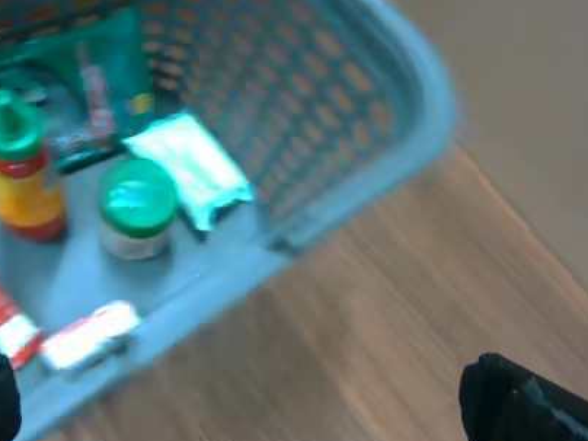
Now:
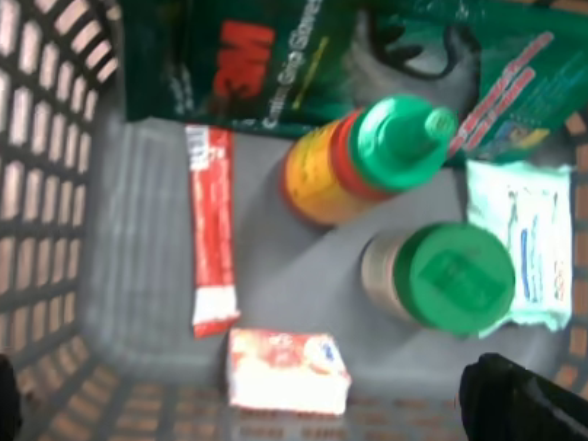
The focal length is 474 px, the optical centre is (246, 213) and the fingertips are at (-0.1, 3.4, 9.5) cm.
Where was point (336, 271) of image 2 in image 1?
[91, 257]
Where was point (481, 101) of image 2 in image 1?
[86, 98]
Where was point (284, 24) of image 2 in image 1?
out of view
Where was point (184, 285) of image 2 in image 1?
out of view
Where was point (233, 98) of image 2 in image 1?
out of view
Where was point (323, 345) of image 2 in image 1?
[109, 302]
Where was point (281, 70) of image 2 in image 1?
out of view
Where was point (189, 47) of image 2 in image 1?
out of view
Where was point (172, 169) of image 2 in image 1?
out of view
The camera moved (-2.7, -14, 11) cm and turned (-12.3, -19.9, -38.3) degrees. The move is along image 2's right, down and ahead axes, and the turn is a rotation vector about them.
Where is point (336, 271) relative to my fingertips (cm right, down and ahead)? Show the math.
Match in image 1: (91, 257)
Lens distortion: small
Without the rotation = (91, 257) rotated by (12.3, 19.9, 38.3) degrees = (287, 111)
Parallax in y = 111 − 271 = -160 px
Pixels from centre = 111 − 213 = -102 px
Depth = (focal length × move down − pixels from centre × move ahead) ÷ parallax = (474 × (-14) − (-102) × 11) ÷ (-160) = (-6636 − (-1122)) ÷ (-160) = -5514 ÷ (-160) = 34.5 cm
Right of the camera = (x − centre x) × depth ÷ focal length = (336 − 246) × 34.5 ÷ 474 = 6.6 cm
Down from the camera = (y − centre y) × depth ÷ focal length = (271 − 213) × 34.5 ÷ 474 = 4.2 cm
From the fingertips = (right, down, depth) − fingertips = (6.6, 4.2, 34.5) − (-0.1, 3.4, 9.5) = (6.7, 0.8, 25.0) cm
Between the fingers? no
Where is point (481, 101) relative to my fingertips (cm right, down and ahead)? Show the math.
Match in image 1: (86, 98)
Lens distortion: small
Without the rotation = (86, 98) rotated by (12.3, 19.9, 38.3) degrees = (385, -34)
Parallax in y = -34 − 101 = -135 px
Pixels from centre = -34 − 213 = -247 px
Depth = (focal length × move down − pixels from centre × move ahead) ÷ parallax = (474 × (-14) − (-247) × 11) ÷ (-135) = (-6636 − (-2717)) ÷ (-135) = -3919 ÷ (-135) = 29.0 cm
Right of the camera = (x − centre x) × depth ÷ focal length = (481 − 246) × 29.0 ÷ 474 = 14.4 cm
Down from the camera = (y − centre y) × depth ÷ focal length = (101 − 213) × 29.0 ÷ 474 = -6.9 cm
From the fingertips = (right, down, depth) − fingertips = (14.4, -6.9, 29.0) − (-0.1, 3.4, 9.5) = (14.5, -10.3, 19.5) cm
Between the fingers? no
